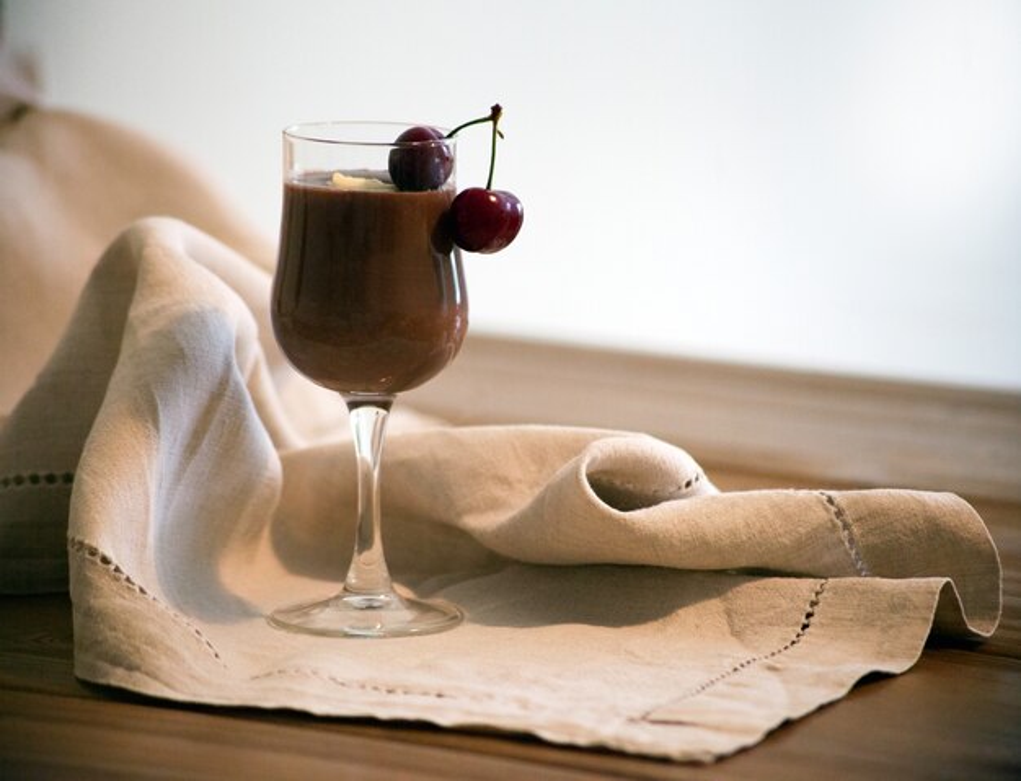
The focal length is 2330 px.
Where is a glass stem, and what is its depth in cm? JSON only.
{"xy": [369, 498], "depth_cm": 73.1}
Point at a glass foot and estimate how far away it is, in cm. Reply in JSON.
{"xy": [367, 617], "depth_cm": 72.4}
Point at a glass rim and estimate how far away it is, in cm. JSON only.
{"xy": [364, 124], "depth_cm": 72.5}
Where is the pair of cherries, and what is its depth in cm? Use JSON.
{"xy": [470, 204], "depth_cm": 70.6}
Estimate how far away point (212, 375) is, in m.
0.749
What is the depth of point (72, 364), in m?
0.777
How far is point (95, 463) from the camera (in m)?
0.711
